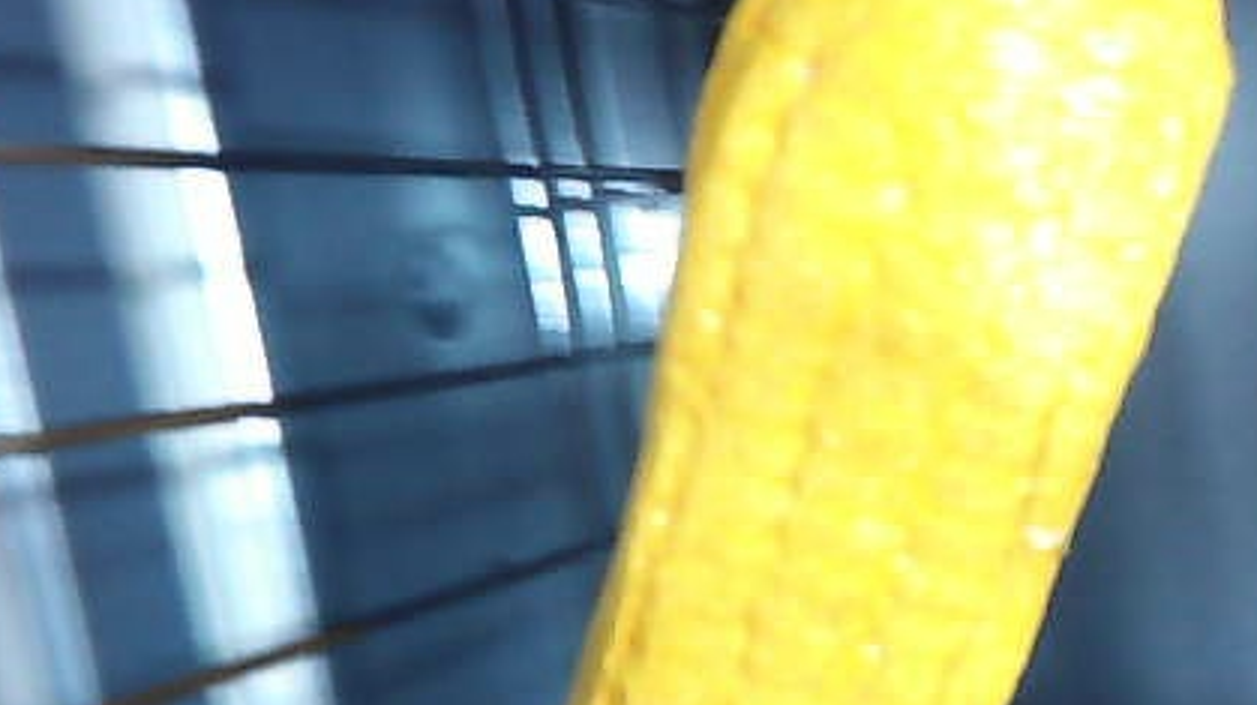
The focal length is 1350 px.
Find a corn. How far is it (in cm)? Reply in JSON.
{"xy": [961, 109], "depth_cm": 9.3}
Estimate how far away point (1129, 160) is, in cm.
9.6
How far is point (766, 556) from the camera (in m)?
0.103
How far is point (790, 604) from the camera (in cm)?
10.4
